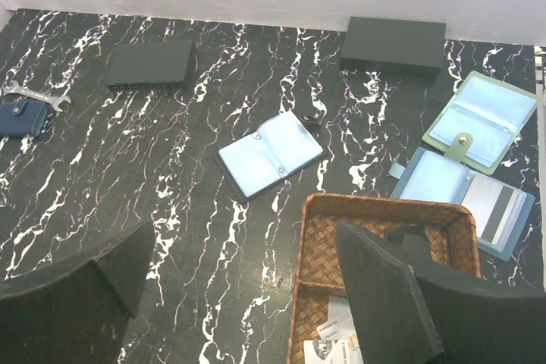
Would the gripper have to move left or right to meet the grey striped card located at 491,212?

right

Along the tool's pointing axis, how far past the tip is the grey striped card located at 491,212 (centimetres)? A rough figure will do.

16 centimetres

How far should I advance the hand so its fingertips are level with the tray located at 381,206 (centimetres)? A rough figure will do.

16 centimetres

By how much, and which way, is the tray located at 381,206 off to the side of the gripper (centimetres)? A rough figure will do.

right 18 centimetres

